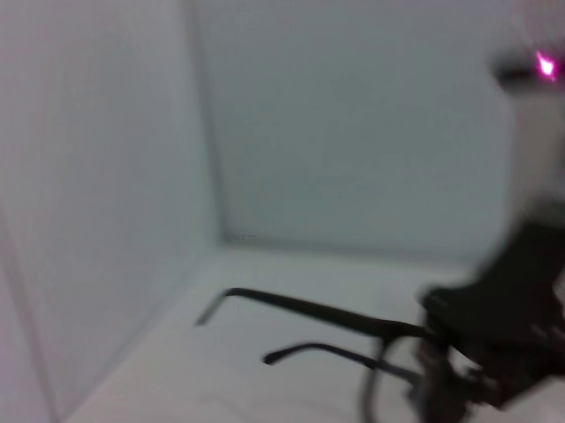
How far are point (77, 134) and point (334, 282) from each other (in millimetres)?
336

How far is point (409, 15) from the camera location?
0.577 meters

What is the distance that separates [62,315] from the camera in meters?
0.445

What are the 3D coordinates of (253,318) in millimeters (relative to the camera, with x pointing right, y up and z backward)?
(-24, -113, -579)

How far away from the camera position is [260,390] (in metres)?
0.483

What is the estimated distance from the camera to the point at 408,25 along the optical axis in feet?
1.908

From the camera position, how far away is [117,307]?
20.60 inches

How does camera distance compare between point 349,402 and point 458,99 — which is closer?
point 349,402

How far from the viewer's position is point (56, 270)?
0.436 m

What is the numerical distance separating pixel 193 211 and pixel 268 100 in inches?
6.60

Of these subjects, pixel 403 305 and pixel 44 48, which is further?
pixel 403 305

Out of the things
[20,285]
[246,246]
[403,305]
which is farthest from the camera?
[246,246]

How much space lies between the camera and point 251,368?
1.667ft

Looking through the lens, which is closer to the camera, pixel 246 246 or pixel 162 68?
pixel 162 68

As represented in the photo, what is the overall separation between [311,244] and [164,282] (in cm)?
21.1

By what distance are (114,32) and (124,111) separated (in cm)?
7.3

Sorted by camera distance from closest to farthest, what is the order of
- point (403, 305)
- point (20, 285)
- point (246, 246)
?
point (20, 285), point (403, 305), point (246, 246)

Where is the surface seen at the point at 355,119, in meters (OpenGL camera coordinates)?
(0.094, 0.113, -0.644)

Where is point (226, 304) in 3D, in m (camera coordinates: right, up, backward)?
(-0.056, -0.102, -0.605)

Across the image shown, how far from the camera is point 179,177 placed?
63.7 centimetres

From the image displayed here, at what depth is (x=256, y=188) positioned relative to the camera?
721 mm

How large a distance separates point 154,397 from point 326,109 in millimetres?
375

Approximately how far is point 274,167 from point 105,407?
1.171ft
